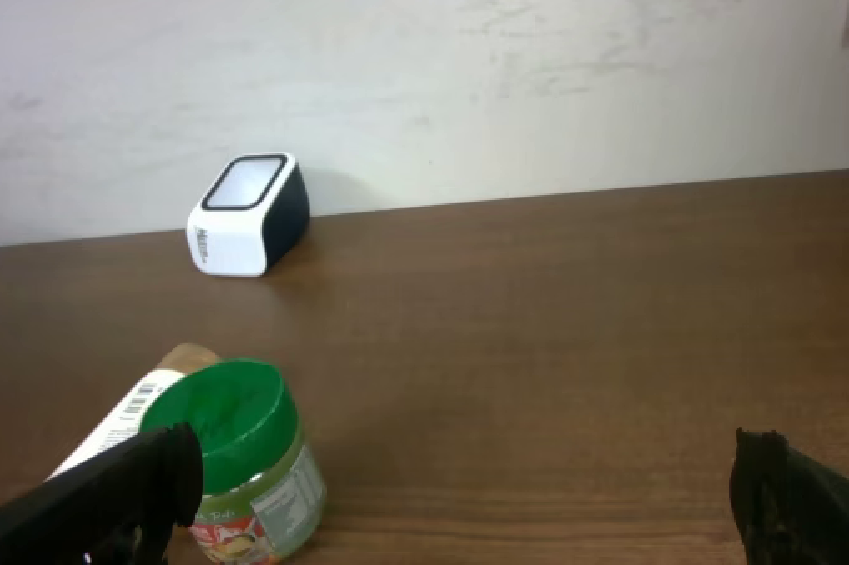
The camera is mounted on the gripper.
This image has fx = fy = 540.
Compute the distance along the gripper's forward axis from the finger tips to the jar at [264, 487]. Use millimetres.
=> 106 millimetres.
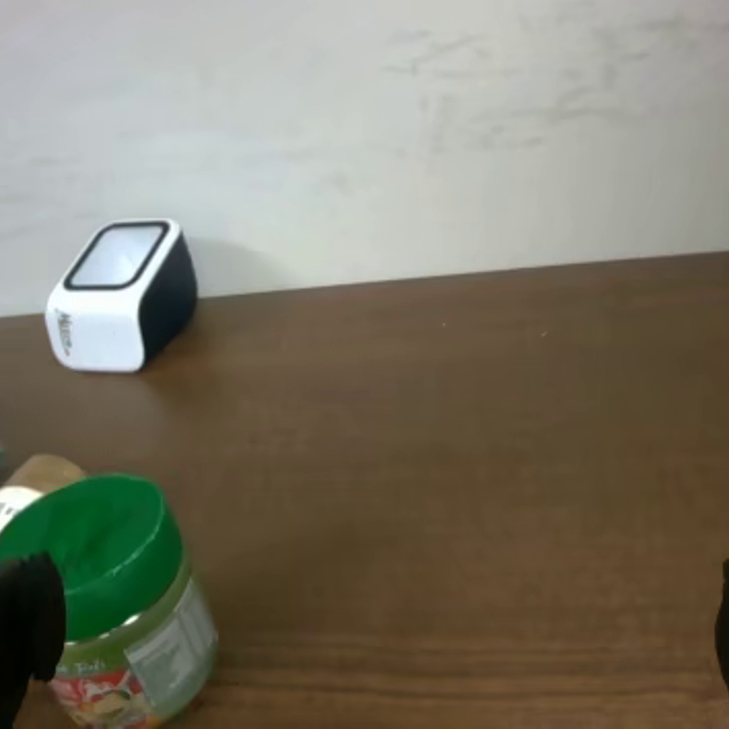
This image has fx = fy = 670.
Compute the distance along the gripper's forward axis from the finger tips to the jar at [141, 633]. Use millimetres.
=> 106 millimetres.
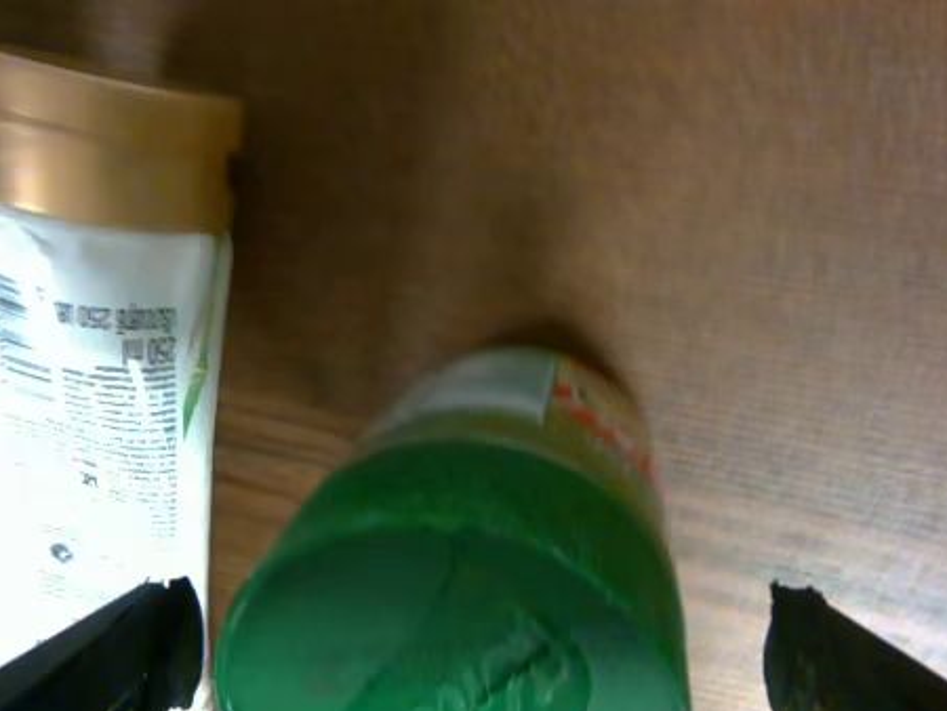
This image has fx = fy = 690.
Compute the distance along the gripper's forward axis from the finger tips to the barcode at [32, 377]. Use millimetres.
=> 50 millimetres.
